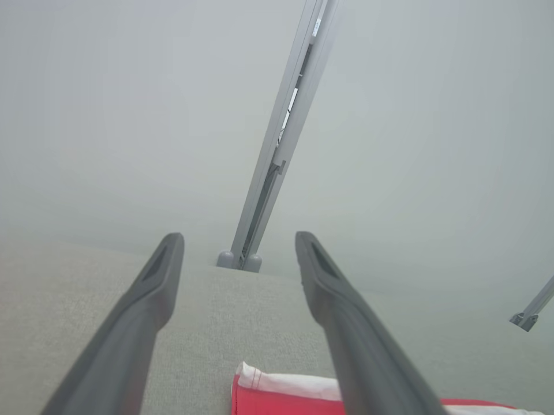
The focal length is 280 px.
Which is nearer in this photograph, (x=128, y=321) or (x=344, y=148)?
(x=128, y=321)

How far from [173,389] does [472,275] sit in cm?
95.9

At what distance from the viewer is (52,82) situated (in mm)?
477

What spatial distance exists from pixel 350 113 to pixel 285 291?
42.0 centimetres

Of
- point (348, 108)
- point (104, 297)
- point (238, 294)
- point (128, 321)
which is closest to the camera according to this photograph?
point (128, 321)

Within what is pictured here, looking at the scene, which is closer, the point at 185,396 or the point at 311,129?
the point at 185,396

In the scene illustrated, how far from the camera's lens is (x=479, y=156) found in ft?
2.456

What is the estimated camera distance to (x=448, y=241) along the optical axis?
0.848 meters

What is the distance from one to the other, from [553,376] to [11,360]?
71.9 centimetres

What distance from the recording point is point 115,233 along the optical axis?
0.635 meters

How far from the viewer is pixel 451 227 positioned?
0.829 metres

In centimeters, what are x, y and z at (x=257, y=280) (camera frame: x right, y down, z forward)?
(-3.1, 11.1, 43.3)

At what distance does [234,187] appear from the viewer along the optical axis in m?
0.651

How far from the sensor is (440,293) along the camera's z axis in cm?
93.0

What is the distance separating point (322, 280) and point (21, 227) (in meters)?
0.767

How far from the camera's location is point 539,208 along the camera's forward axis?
33.60 inches

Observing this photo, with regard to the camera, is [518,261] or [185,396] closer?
[185,396]

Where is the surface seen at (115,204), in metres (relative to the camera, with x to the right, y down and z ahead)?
(-0.363, -0.005, 0.606)

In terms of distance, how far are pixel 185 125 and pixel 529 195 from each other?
3.000 ft

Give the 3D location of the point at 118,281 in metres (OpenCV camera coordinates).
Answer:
(-0.193, 0.091, 0.329)

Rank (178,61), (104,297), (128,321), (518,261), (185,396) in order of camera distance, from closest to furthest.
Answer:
(128,321) < (185,396) < (104,297) < (178,61) < (518,261)

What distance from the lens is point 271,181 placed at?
67.9 centimetres

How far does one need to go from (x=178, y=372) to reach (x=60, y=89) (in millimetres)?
545
